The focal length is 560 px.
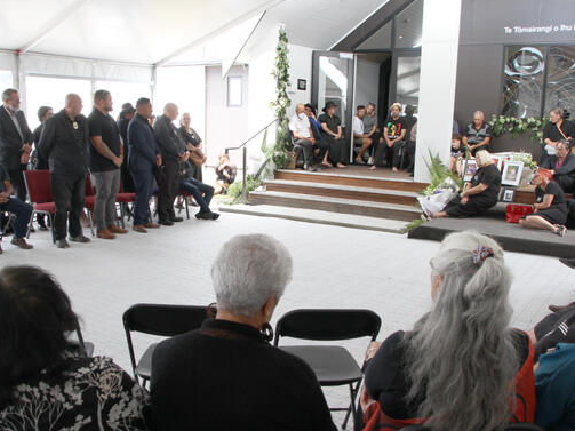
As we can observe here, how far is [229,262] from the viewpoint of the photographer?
1.64 metres

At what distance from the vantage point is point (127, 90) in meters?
11.0

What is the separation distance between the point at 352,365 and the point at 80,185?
5.12m

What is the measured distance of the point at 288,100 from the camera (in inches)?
436

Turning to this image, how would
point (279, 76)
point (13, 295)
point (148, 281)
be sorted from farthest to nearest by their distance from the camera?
point (279, 76), point (148, 281), point (13, 295)

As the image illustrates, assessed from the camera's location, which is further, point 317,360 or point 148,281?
point 148,281

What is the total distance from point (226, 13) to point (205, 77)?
175 inches

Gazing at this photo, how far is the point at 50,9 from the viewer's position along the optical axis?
7672mm

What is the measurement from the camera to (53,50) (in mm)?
8970

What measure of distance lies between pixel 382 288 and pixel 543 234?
2.83m

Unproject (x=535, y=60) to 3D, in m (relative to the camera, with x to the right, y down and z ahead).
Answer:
(4.96, -3.11, 11.44)

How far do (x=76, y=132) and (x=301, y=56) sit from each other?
21.2ft

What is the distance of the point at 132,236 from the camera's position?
23.8ft

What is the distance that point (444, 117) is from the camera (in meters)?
8.86

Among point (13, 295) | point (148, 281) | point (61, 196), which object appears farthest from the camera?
point (61, 196)

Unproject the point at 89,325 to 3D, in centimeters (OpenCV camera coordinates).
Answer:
(-146, 81, 409)

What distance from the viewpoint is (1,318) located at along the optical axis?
4.44 feet

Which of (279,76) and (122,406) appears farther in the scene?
(279,76)

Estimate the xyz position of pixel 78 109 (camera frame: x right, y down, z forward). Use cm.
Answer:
(-244, -124, 653)

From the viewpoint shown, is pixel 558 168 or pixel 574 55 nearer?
pixel 558 168

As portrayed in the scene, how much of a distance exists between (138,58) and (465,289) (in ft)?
33.0

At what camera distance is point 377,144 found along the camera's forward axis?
12180 mm

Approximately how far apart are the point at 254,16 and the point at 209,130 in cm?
427
